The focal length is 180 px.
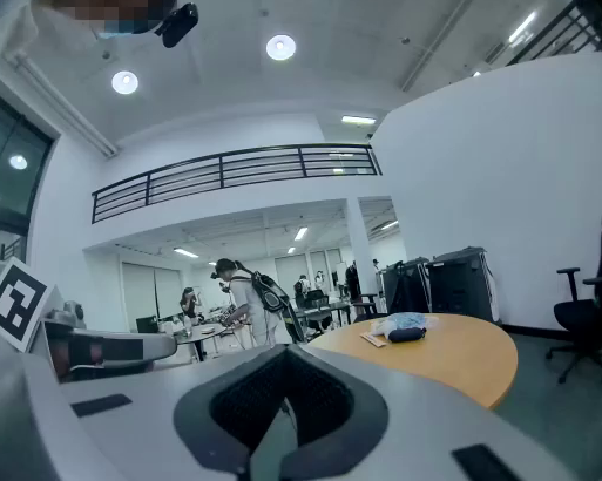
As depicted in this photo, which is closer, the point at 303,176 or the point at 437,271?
the point at 437,271

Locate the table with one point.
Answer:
(453,347)

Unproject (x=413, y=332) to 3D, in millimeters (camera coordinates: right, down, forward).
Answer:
(519, 407, 671)

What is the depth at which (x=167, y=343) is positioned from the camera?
0.136 meters

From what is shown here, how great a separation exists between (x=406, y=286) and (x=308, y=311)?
1.588 m

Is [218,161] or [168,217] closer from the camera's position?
[168,217]

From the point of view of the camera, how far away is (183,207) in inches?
96.46

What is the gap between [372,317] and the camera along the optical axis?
170.3 centimetres

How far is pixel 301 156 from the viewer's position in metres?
3.183

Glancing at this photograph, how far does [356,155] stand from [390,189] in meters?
1.038

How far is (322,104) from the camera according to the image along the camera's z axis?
11.924 feet

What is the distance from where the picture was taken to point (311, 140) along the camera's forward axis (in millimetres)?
3424

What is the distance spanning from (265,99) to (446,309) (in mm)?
4501

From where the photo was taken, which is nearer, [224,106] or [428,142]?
[428,142]

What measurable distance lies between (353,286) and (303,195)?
210.5cm

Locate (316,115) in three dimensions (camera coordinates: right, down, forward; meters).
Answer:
(0.391, -3.014, 3.852)

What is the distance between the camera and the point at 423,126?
2023 millimetres

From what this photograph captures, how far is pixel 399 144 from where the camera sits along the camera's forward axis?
257.7 centimetres
